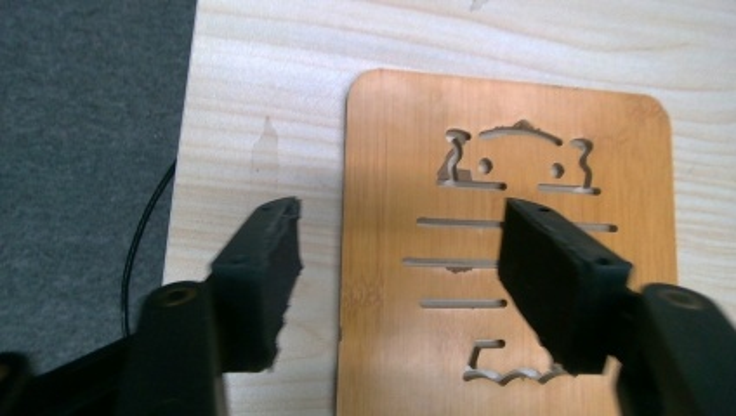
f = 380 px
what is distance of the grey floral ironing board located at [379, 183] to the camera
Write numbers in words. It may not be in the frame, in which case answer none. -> none
Find any board and give the pixel. It may not be in the frame, in which case answer none. -> [521, 111]
